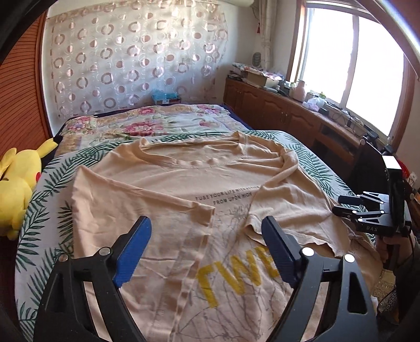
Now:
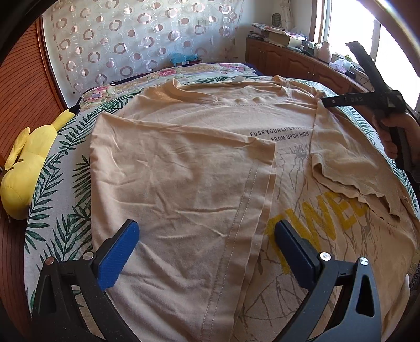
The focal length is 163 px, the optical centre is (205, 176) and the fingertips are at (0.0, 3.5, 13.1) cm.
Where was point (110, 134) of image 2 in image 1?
[88, 188]
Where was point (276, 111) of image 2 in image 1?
[226, 173]
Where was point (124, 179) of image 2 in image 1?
[98, 229]
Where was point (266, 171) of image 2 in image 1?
[201, 232]
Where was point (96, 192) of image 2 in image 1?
[77, 237]
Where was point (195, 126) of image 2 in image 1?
[152, 190]
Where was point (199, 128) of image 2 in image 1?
[155, 193]
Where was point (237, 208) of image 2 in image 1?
[176, 259]
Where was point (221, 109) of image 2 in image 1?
[177, 172]
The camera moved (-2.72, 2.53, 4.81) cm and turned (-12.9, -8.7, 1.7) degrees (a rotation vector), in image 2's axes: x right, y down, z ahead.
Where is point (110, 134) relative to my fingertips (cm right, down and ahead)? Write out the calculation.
In image 1: (88, 188)
Lens distortion: too large to triangulate
Estimated depth: about 16.0 cm
Right of the camera: about -11.0 cm
Down from the camera: about -4.9 cm
Offset = (right, down, depth) - fingertips = (-11.0, -4.9, 16.0) - (0.0, 3.5, 13.1) = (-11.0, -8.4, 2.9) cm
Would closing now pinch that exact spot? no
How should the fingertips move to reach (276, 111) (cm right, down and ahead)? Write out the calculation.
In image 1: (226, 173)
Lens distortion: too large to triangulate
Estimated depth: about 19.6 cm
Right of the camera: about 9.7 cm
Down from the camera: about -8.9 cm
Offset = (right, down, depth) - fingertips = (9.7, -8.9, 19.6) - (0.0, 3.5, 13.1) = (9.7, -12.4, 6.5) cm
Would closing now pinch that exact spot? no
